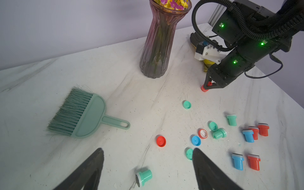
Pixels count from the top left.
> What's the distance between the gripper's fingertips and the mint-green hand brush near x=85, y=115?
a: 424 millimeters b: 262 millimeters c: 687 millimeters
b
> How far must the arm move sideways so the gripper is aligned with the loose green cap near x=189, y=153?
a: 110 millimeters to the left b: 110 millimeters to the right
b
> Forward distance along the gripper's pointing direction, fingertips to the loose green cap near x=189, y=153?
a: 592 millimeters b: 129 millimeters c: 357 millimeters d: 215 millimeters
b
